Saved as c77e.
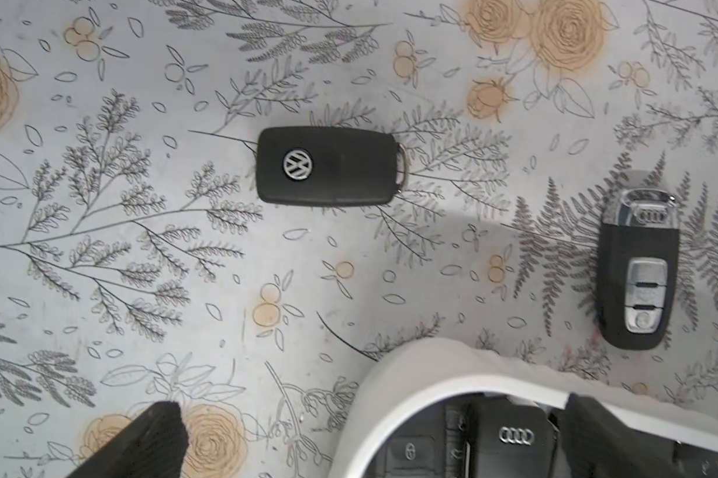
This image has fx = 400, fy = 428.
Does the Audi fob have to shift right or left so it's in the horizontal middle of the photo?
left

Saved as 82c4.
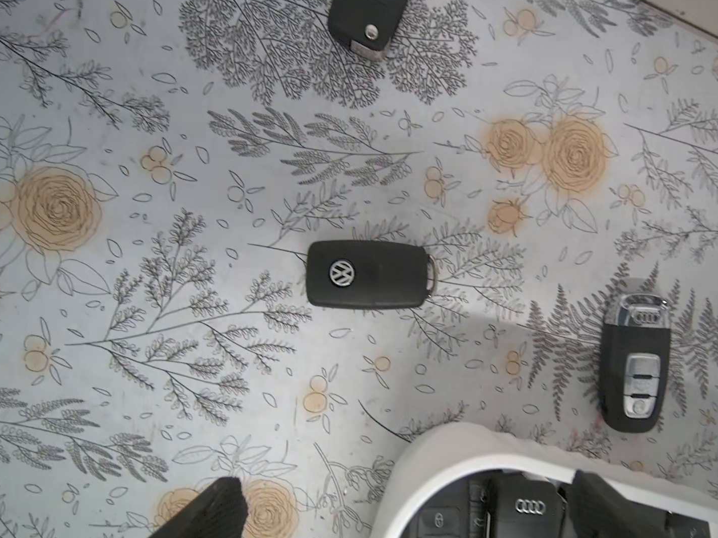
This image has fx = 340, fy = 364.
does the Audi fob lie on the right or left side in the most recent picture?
right

